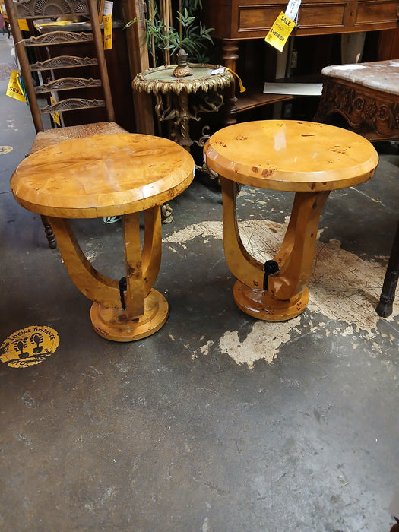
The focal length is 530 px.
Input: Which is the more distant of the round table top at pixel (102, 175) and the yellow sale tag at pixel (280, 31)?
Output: yellow sale tag
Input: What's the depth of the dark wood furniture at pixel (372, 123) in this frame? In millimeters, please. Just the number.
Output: 1712
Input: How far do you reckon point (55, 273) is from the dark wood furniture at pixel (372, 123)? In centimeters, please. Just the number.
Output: 118.5
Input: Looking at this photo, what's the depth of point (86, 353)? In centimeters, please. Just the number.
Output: 153.2
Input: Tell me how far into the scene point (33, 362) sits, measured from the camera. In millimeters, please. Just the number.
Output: 1504
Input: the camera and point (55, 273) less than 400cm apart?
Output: Yes
